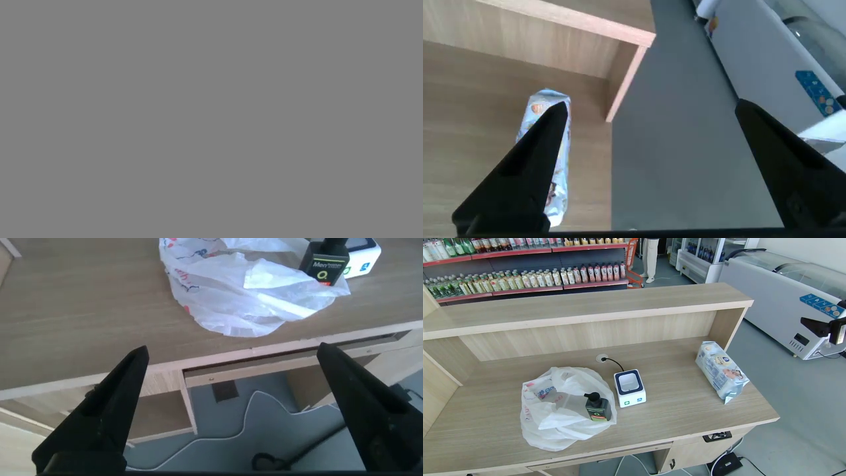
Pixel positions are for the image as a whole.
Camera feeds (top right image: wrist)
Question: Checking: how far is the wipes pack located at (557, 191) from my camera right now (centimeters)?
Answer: 31 cm

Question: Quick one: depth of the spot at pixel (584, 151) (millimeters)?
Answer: 468 mm

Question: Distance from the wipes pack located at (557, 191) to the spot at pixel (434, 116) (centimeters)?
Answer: 29 cm

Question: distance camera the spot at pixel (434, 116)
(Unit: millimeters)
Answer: 390 mm

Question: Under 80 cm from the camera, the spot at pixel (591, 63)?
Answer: Yep

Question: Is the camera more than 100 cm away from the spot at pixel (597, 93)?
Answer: Nope

